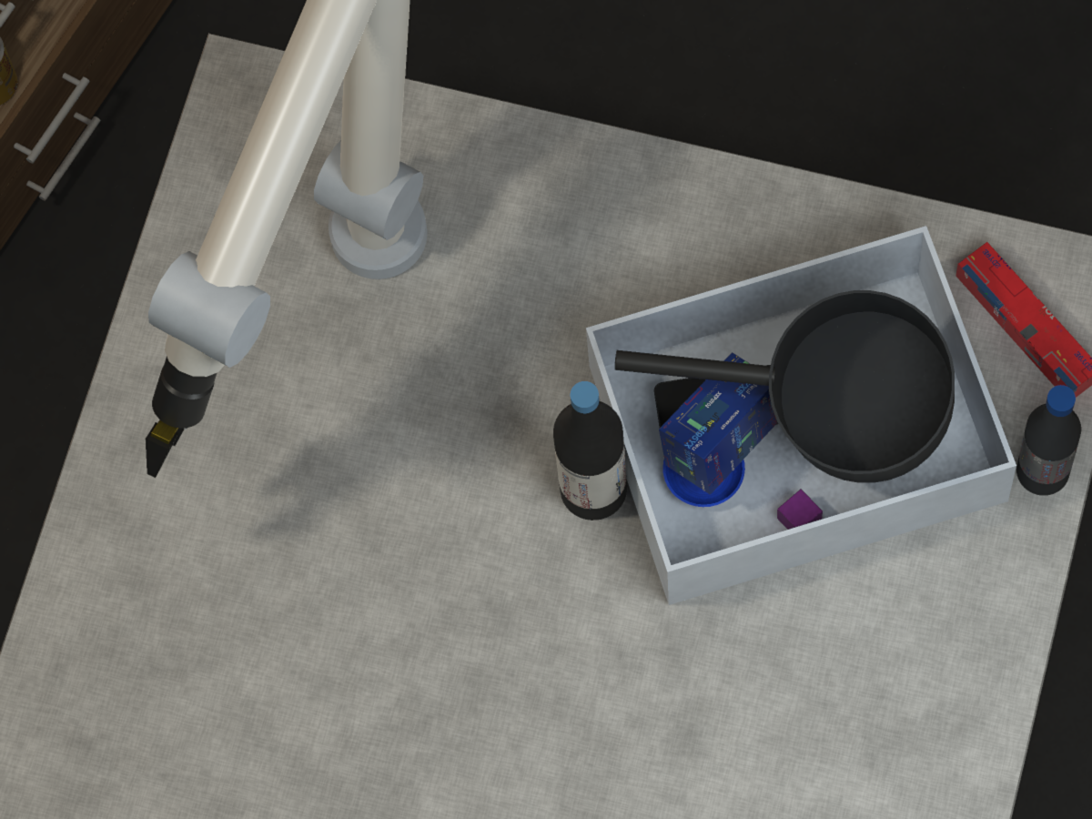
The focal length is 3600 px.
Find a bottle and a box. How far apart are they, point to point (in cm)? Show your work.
Bottle: pixel (1049, 443), depth ≈ 390.6 cm
Box: pixel (716, 429), depth ≈ 394.4 cm
Difference across the image ≈ 36.0 cm
Depth difference = 394.4 − 390.6 = 3.8 cm
Straight-line distance = √(difference across the image² + depth difference²) = √(36.0² + 3.8²) = 36.2 cm
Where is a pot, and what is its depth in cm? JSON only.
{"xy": [845, 384], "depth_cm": 398.5}
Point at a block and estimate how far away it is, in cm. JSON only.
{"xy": [798, 510], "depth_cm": 401.3}
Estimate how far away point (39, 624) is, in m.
4.047
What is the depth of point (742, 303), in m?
4.071
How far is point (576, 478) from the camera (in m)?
3.936
